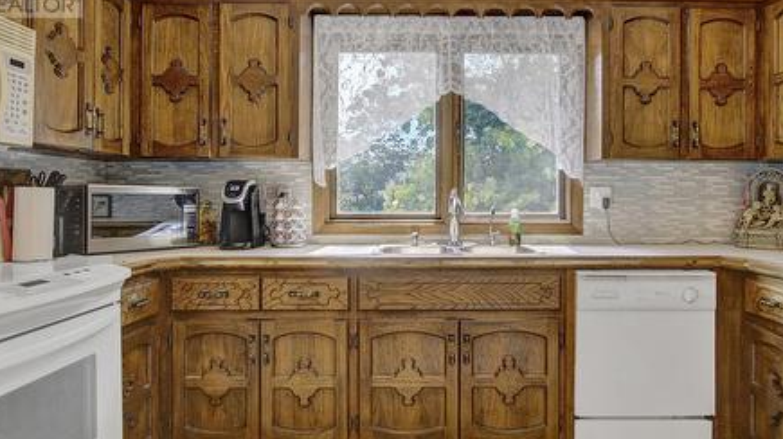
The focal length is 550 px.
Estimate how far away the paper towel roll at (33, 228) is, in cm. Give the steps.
Edges: (34, 186), (33, 261)
Actual span ≈ 25.0 cm
Apparent span = sqrt((34 - 33)^2 + (261 - 186)^2) = 75 px
Depth = focal length * actual span / apparent span = 550 * 25.0 / 75 = 183.3 cm
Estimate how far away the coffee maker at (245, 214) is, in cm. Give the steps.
Edges: (242, 179), (242, 249)
Actual span ≈ 32.8 cm
Apparent span = 249 - 179 = 70 px
Depth = focal length * actual span / apparent span = 550 * 32.8 / 70 = 257.7 cm
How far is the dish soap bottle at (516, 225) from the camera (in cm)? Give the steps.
Edges: (515, 208), (515, 246)
Actual span ≈ 19.5 cm
Apparent span = 246 - 208 = 38 px
Depth = focal length * actual span / apparent span = 550 * 19.5 / 38 = 282.2 cm
